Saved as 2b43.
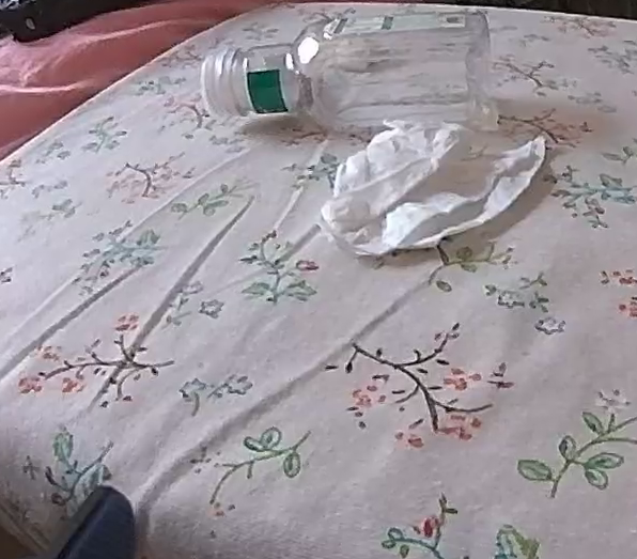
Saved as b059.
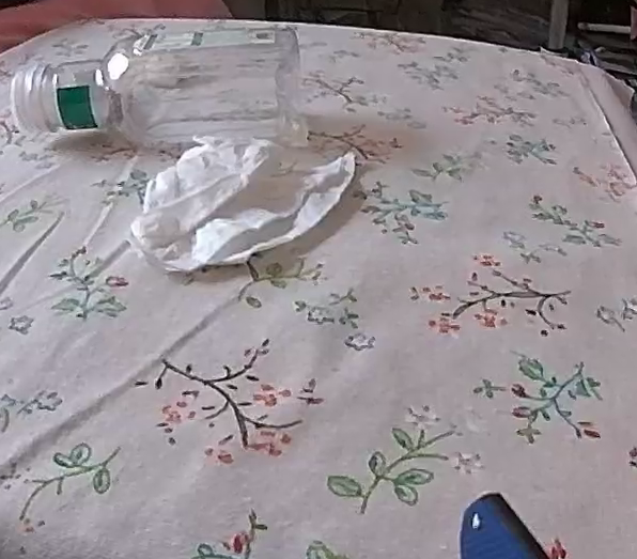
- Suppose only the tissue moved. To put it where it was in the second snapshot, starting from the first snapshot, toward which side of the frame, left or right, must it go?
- left
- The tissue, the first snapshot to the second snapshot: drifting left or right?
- left
